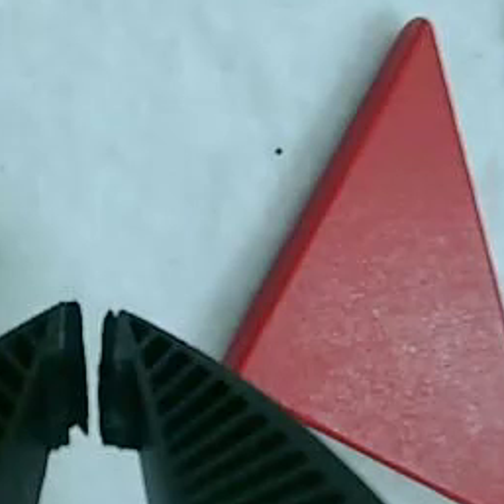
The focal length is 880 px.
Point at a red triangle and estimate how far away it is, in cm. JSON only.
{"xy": [406, 304], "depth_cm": 14.2}
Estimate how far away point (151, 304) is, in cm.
14.7
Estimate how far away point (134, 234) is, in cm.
14.5
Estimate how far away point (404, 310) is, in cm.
14.2
